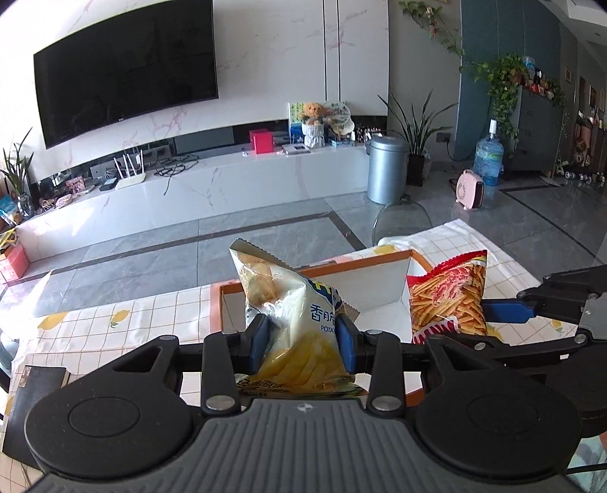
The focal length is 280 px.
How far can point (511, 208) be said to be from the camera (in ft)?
5.537

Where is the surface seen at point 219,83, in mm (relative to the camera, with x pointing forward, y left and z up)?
(1431, 517, 1025)

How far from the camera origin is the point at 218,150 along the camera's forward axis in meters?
1.708

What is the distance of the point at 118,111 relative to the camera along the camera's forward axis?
1231 mm

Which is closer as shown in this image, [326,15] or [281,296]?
[281,296]

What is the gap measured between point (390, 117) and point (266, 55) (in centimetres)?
99.9

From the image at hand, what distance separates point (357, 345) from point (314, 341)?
24mm

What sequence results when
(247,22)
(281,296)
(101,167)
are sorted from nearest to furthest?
(281,296)
(247,22)
(101,167)

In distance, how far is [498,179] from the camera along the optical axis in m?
2.204

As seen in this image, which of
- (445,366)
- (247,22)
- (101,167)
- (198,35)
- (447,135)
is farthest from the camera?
(447,135)

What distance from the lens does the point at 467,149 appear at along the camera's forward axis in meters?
2.214

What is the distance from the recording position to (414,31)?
4.968ft

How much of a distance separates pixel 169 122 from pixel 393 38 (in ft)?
5.398

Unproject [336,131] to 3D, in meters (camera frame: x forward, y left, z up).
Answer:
(1.738, -0.205, 0.805)

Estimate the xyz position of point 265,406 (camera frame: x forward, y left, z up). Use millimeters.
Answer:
(60, 9, -36)

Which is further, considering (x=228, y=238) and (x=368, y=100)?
(x=368, y=100)

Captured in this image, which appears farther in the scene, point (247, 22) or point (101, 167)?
point (101, 167)

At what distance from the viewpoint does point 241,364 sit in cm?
9.9

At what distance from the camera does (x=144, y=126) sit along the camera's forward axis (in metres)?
1.416

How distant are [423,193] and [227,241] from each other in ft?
4.457

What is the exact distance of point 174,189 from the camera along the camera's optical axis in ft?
4.826

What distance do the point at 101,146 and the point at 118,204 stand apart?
45.1 centimetres

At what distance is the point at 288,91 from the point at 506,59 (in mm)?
2062
